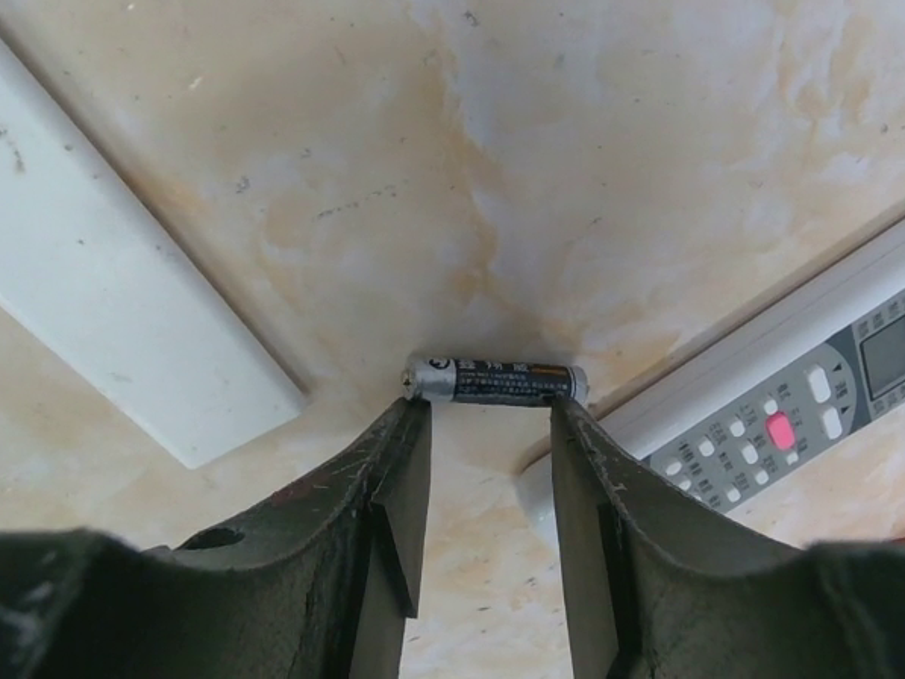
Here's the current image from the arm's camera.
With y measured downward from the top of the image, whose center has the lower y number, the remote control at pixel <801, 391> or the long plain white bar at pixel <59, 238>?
the long plain white bar
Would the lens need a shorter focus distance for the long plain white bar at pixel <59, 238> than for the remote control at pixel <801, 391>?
yes
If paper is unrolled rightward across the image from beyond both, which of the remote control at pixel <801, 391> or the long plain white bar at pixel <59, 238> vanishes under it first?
the long plain white bar
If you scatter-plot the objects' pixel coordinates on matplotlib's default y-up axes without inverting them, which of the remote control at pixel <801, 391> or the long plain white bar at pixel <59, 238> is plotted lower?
the long plain white bar
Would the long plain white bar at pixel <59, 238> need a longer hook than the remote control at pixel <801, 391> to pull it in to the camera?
no
